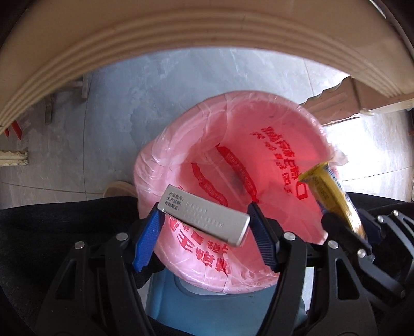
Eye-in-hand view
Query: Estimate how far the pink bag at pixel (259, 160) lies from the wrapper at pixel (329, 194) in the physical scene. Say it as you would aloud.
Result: Ten inches
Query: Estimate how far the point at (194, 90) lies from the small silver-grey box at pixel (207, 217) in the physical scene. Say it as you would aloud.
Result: Sixteen inches
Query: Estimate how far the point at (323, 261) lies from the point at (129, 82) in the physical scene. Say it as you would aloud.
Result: Twenty-two inches
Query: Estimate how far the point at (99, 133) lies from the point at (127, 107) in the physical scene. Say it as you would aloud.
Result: Five inches
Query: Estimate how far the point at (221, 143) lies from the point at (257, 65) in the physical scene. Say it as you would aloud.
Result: Twelve inches
